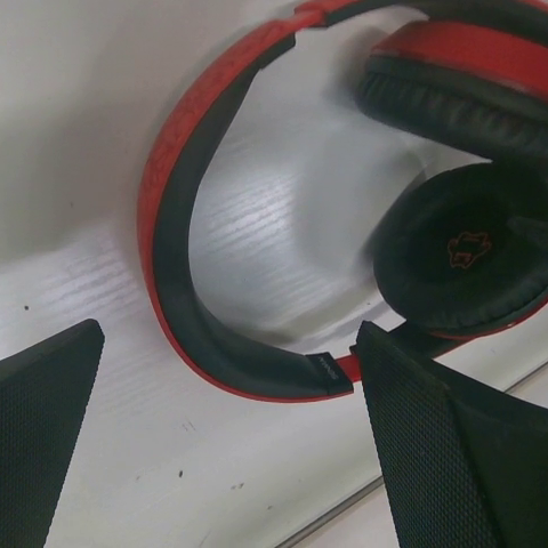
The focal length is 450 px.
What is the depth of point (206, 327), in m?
0.18
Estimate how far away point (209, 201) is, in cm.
19.7
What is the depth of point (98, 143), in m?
0.17
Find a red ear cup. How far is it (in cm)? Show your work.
Pixel: (453, 271)
Opposite edges: (452, 170), (500, 329)
Apparent size = √((500 − 452)² + (329 − 170)²) = 166 px
Actual size ≈ 7.5 cm
Distance = focal length × actual size ÷ apparent size = 450 × 7.5 ÷ 166 = 20.3 cm
